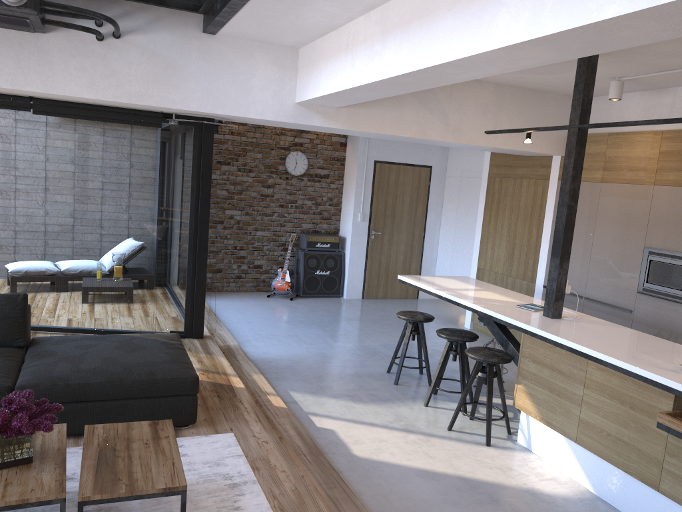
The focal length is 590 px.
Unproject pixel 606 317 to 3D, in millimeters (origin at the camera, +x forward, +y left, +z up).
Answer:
(5725, -2573, -503)

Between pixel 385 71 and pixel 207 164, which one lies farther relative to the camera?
pixel 207 164

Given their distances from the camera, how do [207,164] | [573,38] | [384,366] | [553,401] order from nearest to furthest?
[573,38] → [553,401] → [207,164] → [384,366]

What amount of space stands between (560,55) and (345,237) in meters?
6.63

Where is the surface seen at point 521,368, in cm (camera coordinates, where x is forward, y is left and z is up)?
(423, -129, -74)

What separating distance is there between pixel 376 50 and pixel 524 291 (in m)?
4.05

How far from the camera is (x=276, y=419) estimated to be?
4.16 meters

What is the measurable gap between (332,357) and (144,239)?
2182 millimetres

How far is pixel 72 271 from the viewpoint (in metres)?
5.43

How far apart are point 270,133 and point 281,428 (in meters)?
5.58

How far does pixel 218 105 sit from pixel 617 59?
3.10 metres

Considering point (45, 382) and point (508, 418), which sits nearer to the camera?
point (45, 382)

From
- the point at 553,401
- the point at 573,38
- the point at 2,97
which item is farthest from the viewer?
the point at 2,97

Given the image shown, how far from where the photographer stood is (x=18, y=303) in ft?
12.7

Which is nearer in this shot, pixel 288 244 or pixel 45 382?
pixel 45 382

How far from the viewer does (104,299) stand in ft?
18.0

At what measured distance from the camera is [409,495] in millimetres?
3496

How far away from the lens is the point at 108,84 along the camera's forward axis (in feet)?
14.7

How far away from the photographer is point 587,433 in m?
3.66

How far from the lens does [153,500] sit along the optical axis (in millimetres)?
2853

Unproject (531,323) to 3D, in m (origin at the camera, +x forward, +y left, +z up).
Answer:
(4.22, -1.36, -0.42)

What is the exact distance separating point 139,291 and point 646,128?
4982mm

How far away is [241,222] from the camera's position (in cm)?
871
